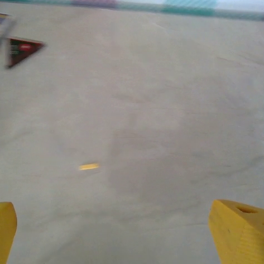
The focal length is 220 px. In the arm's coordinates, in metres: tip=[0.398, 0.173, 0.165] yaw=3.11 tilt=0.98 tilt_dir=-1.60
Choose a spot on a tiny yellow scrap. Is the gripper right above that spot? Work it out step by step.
Tiny yellow scrap: pixel (89, 167)
Where the gripper would land: (113, 238)
Gap right in the image ≈ -0.027 m
Gap up in the image ≈ 0.075 m
Image right, in the arm's axes = (cos(yaw), sin(yaw)) = (cos(3.11), sin(3.11)) = (-1.000, 0.032)
Image up, in the arm's axes = (-sin(yaw), cos(yaw)) = (-0.032, -1.000)
Move = gap right * image right + gap up * image up = -0.027 * (-1.000, 0.032) + 0.075 * (-0.032, -1.000) = (0.025, -0.076) m
Goal = tip + move = (0.398, 0.173) + (0.025, -0.076) = (0.423, 0.097) m
Length of the move = sqrt(0.025^2 + (-0.076)^2) = 0.080 m
Lined up (within 0.02 m)? 0.080 >= 0.02, so no
